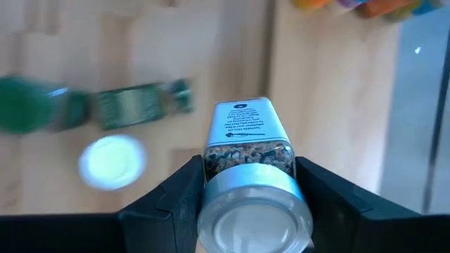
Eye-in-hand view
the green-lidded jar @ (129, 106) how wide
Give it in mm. That'd be about 40mm.
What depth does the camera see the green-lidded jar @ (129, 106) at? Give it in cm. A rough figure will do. It's roughly 25cm from the lens.
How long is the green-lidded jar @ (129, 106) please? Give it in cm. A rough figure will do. Somewhere around 10cm.
